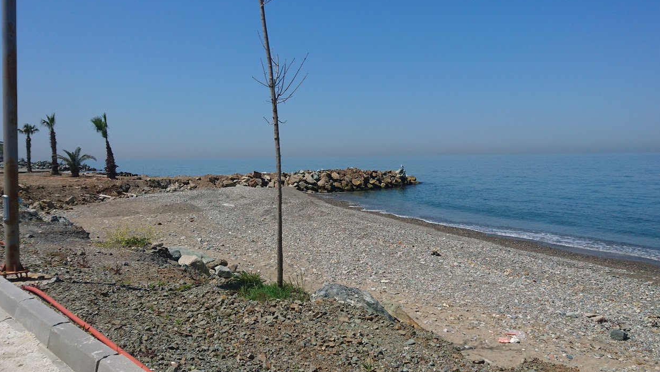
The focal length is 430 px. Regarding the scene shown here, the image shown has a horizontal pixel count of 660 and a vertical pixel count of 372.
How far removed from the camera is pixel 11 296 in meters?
5.57

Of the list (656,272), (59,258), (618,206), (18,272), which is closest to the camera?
(18,272)

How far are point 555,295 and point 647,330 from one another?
217cm

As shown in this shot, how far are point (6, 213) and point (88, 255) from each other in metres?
2.46

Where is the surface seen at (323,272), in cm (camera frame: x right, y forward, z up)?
(-15, 1142, -227)

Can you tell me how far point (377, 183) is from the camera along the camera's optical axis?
154ft

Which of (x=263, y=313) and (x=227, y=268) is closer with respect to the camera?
(x=263, y=313)

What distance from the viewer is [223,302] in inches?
236

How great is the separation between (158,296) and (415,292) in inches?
226

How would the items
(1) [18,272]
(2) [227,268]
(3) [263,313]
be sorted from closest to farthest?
1. (3) [263,313]
2. (1) [18,272]
3. (2) [227,268]

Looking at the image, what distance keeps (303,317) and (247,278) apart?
285 cm

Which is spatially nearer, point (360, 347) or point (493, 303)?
point (360, 347)

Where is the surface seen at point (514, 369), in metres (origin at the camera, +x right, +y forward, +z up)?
(2.21, 5.01, -2.18)

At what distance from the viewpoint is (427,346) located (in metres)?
5.04

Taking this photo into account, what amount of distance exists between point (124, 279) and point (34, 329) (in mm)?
2340

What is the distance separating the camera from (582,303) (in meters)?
9.29

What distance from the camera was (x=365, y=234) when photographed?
16.6 meters

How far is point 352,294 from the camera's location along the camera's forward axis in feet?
21.7

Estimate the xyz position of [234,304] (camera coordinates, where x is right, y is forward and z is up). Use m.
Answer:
(-1.27, 5.95, -1.59)

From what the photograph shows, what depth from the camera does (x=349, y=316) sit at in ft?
18.8

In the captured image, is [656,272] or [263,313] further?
[656,272]

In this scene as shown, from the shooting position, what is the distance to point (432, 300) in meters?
9.34

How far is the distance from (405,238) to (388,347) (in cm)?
1160
